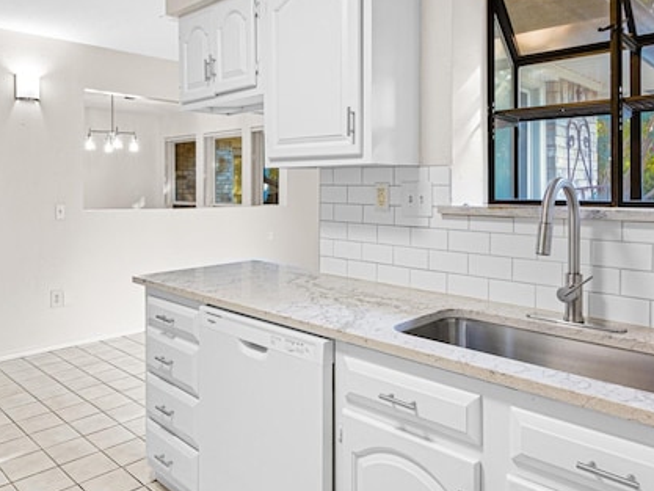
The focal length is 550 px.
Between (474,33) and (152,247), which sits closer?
(474,33)

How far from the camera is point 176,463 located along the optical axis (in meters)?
2.10

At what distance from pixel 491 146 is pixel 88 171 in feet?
13.8

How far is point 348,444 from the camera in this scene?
5.00 ft

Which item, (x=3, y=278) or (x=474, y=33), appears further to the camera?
(x=3, y=278)

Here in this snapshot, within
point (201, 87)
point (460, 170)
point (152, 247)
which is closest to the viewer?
point (460, 170)

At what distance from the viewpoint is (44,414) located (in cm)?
294

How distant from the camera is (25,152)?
3754 mm

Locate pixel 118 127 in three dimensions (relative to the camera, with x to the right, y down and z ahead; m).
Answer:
(-2.16, -1.22, 5.44)

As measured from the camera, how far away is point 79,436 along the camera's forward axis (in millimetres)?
2707

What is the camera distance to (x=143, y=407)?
3.08 metres

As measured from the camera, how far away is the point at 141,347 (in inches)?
163

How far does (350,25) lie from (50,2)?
2.25 meters

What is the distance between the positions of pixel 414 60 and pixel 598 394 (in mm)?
1385

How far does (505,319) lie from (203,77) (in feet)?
5.44

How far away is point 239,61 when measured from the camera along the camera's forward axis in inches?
91.0

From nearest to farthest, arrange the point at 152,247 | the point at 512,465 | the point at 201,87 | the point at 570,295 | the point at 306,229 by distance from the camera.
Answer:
1. the point at 512,465
2. the point at 570,295
3. the point at 201,87
4. the point at 152,247
5. the point at 306,229

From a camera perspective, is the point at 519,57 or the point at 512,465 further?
the point at 519,57

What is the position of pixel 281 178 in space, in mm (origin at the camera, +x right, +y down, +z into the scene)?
(-499, -732, 5886)

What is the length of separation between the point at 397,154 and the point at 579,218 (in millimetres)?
649

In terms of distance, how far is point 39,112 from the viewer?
3807 millimetres

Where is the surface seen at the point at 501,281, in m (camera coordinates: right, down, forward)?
(0.59, 0.12, 1.97)

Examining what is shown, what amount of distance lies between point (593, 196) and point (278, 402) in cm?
131
